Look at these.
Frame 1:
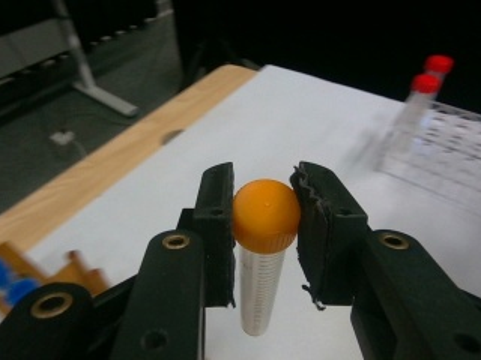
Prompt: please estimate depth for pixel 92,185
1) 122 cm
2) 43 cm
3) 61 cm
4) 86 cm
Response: 2

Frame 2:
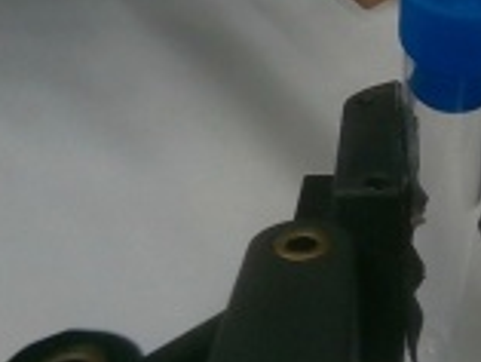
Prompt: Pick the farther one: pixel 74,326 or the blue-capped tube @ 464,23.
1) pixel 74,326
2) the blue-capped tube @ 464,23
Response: 1

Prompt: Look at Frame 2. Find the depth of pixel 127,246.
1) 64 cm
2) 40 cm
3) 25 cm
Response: 3

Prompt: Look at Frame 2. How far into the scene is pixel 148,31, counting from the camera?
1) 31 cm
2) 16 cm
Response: 1

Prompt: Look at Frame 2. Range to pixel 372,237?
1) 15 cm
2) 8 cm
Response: 2

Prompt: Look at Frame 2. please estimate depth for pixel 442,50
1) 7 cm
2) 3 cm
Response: 1

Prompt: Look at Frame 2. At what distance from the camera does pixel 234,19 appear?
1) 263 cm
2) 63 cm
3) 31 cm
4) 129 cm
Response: 3

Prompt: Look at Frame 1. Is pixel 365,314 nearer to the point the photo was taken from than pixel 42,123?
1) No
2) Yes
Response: 2

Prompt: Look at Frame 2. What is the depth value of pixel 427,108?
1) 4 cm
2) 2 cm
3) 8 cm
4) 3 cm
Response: 3

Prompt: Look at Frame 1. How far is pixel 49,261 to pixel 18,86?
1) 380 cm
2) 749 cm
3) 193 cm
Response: 3

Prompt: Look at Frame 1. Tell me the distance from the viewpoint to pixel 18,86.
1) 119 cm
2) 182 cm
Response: 2

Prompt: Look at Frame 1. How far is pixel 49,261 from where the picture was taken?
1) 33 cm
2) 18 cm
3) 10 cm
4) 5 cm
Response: 1

